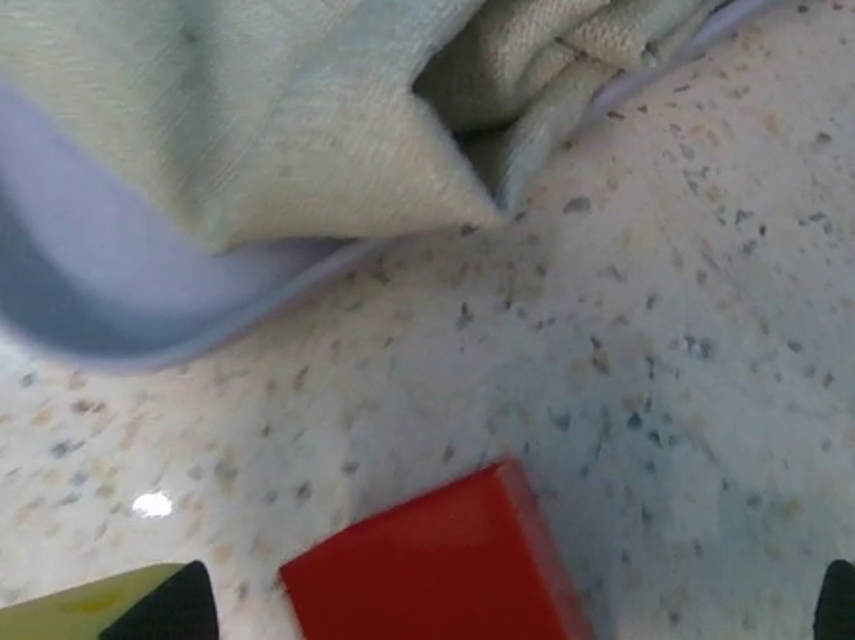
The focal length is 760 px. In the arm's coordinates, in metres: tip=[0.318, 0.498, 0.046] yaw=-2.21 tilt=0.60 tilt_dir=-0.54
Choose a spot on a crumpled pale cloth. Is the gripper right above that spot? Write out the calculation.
Crumpled pale cloth: pixel (273, 25)
Where the gripper would land: (515, 600)
Offset right in the picture: about -0.036 m
Offset up in the picture: about 0.082 m
Picture right, in the arm's axes = (cos(yaw), sin(yaw)) = (cos(-2.21), sin(-2.21)) = (-0.597, -0.803)
Picture up, in the arm's axes = (-sin(yaw), cos(yaw)) = (0.803, -0.597)
Move = offset right * picture right + offset up * picture up = -0.036 * (-0.597, -0.803) + 0.082 * (0.803, -0.597) = (0.087, -0.020) m
New position = tip + move = (0.318, 0.498) + (0.087, -0.020) = (0.405, 0.478) m
Length of the move = sqrt(0.087^2 + (-0.020)^2) = 0.089 m
Lined up (within 0.02 m)? 0.089 >= 0.02, so no
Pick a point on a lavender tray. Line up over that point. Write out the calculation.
Lavender tray: pixel (2, 295)
Where the gripper would land: (515, 600)
Offset right in the picture: about -0.086 m
Offset up in the picture: about 0.043 m
Picture right, in the arm's axes = (cos(yaw), sin(yaw)) = (cos(-2.21), sin(-2.21)) = (-0.597, -0.803)
Picture up, in the arm's axes = (-sin(yaw), cos(yaw)) = (0.803, -0.597)
Move = offset right * picture right + offset up * picture up = -0.086 * (-0.597, -0.803) + 0.043 * (0.803, -0.597) = (0.086, 0.043) m
New position = tip + move = (0.318, 0.498) + (0.086, 0.043) = (0.404, 0.541) m
Length of the move = sqrt(0.086^2 + 0.043^2) = 0.096 m
Already lined up (within 0.02 m)? 0.096 >= 0.02, so no
